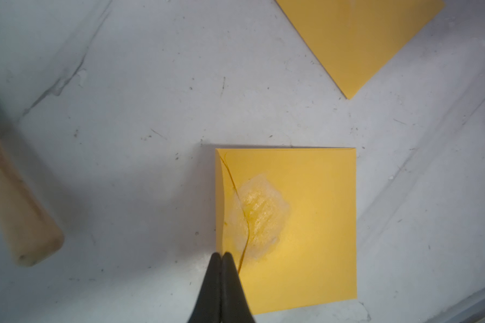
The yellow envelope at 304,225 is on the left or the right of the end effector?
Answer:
right
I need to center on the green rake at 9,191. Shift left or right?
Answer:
left
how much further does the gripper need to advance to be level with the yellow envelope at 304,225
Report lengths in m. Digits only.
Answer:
0.037
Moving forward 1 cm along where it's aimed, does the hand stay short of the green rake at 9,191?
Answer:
yes
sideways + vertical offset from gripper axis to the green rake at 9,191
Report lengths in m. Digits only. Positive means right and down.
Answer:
[-0.119, -0.028]
